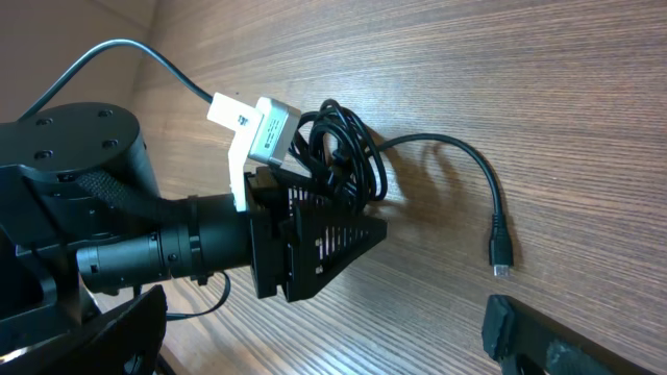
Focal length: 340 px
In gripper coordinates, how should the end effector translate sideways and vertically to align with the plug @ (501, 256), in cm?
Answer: 12.0 cm right, 7.2 cm down
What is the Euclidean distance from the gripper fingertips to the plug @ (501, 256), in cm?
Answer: 18.8 cm
